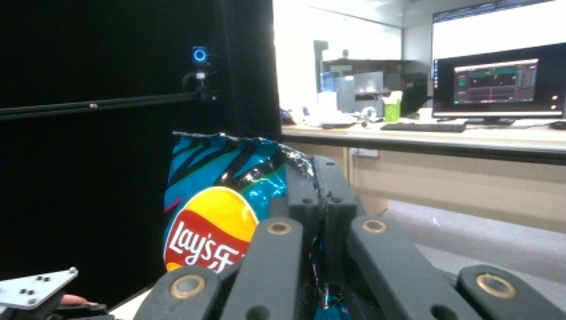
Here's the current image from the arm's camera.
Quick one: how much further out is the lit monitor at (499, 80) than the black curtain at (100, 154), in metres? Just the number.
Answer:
0.34
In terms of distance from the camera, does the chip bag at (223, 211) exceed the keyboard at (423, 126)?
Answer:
No
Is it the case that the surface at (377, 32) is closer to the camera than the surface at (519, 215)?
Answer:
No
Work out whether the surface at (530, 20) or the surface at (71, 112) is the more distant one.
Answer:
surface at (530, 20)
